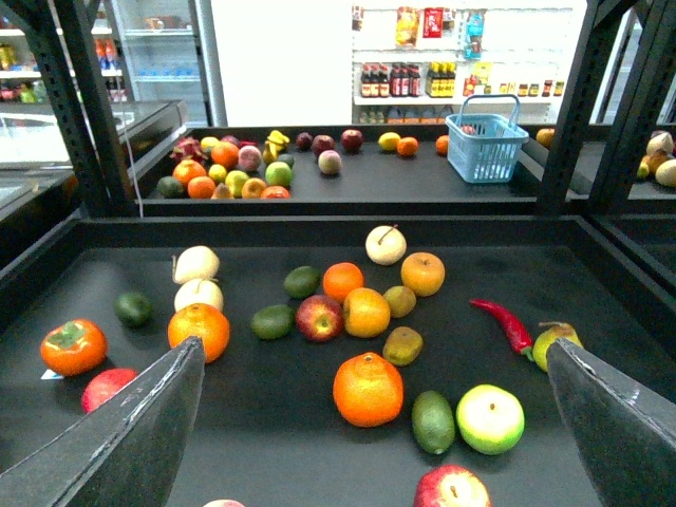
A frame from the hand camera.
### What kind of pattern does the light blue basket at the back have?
It has a lattice of small openings in its sides.

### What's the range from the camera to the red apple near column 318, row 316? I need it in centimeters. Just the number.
69

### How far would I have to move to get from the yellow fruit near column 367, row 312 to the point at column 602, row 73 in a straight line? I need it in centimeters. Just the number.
70

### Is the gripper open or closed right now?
The gripper is open, with its two fingers set wide apart.

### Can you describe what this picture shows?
It shows assorted fruits and vegetables spread over a dark display surface in a shop-like setting, with a light blue basket and shelves of bottles and packages behind and two gray gripper fingers in the foreground.

